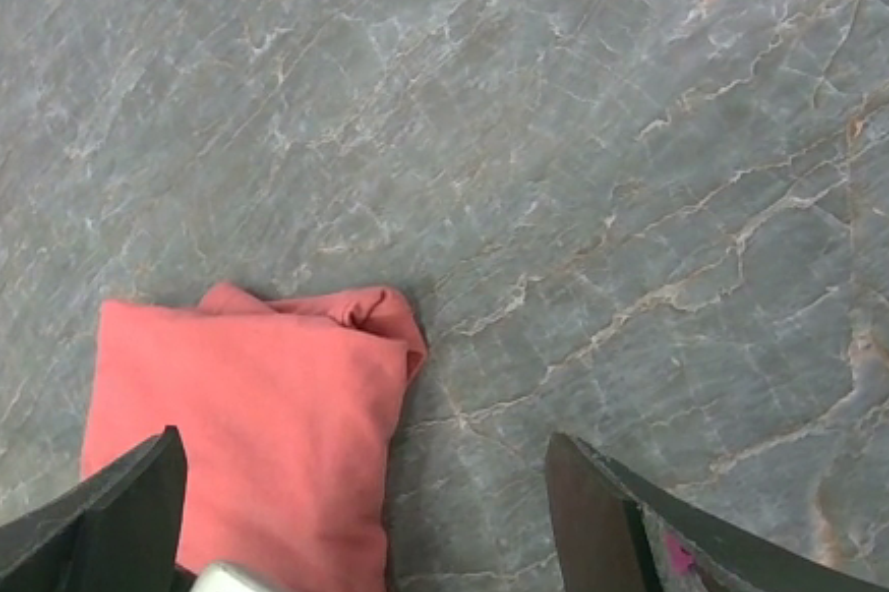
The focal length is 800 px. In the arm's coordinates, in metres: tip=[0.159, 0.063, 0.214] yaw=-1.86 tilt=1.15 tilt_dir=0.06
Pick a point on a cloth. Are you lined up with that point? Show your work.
Cloth: at (281, 393)
Spot straight below the gripper: (684, 465)
Gap right in the image ≈ -0.175 m
Gap up in the image ≈ 0.038 m
Image right, in the arm's axes = (cos(yaw), sin(yaw)) = (cos(-1.86), sin(-1.86)) = (-0.285, -0.958)
Image up, in the arm's axes = (-sin(yaw), cos(yaw)) = (0.958, -0.285)
Move = gap right * image right + gap up * image up = -0.175 * (-0.285, -0.958) + 0.038 * (0.958, -0.285) = (0.086, 0.157) m
New position = tip + move = (0.159, 0.063) + (0.086, 0.157) = (0.245, 0.220) m
Length of the move = sqrt(0.086^2 + 0.157^2) = 0.179 m
Lined up (within 0.02 m)? 0.179 >= 0.02, so no
